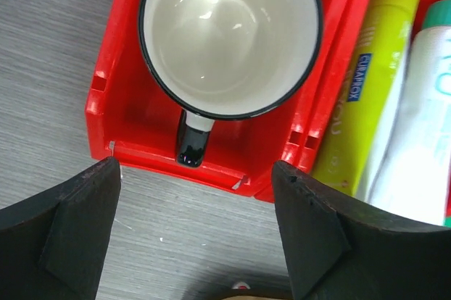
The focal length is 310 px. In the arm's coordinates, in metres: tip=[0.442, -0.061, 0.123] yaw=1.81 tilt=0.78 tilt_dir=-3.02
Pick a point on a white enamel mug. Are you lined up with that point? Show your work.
White enamel mug: at (230, 12)
Spot straight below the gripper: (190, 157)
Gap right in the image ≈ 0.019 m
Gap up in the image ≈ 0.074 m
Image right, in the arm's axes = (cos(yaw), sin(yaw)) = (cos(1.81), sin(1.81)) = (-0.237, 0.972)
Image up, in the arm's axes = (-sin(yaw), cos(yaw)) = (-0.972, -0.237)
Move = gap right × image right + gap up × image up = 0.019 × (-0.237, 0.972) + 0.074 × (-0.972, -0.237) = (-0.076, 0.001) m
Target = tip + move = (0.442, -0.061) + (-0.076, 0.001) = (0.366, -0.060) m
Distance to move = √((-0.076)² + 0.001²) = 0.076 m
Lined up (within 0.02 m)? 0.076 ≥ 0.02, so no
